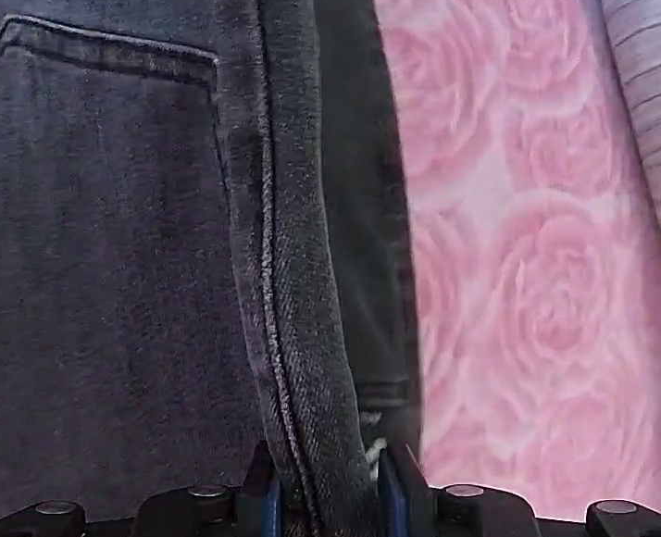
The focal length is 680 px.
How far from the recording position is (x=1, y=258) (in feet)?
0.579

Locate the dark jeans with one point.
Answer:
(56, 71)

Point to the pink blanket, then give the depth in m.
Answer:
(520, 117), 0.364 m

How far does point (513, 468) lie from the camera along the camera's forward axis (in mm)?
325

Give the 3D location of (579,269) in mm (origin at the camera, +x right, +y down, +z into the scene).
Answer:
(141, 0, 374)

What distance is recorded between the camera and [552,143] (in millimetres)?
376

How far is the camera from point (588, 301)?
0.375 meters

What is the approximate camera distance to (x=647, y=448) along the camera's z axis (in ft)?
1.292

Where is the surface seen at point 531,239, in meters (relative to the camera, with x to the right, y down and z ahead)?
(0.107, -0.016, 0.355)

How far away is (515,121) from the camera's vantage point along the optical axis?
14.21 inches

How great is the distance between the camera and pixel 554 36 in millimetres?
397

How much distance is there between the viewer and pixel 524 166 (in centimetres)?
36.0
